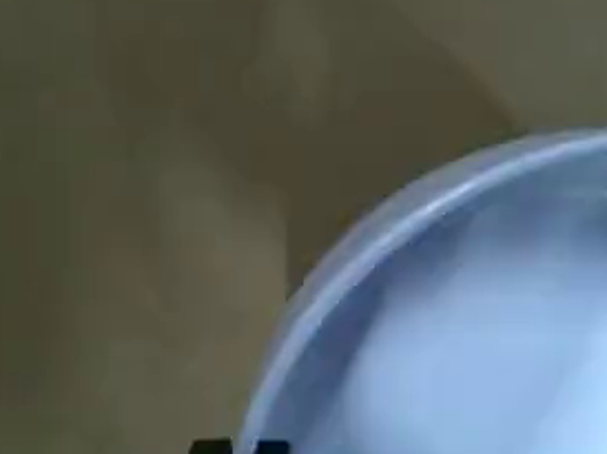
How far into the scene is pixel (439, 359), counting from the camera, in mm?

177mm.

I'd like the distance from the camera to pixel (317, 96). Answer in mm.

192mm.

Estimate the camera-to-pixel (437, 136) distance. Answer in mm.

201mm.

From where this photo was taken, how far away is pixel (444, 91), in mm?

198mm.

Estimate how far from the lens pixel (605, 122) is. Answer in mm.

209mm.

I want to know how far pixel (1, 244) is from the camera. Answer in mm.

190mm.

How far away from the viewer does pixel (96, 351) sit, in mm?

205mm.

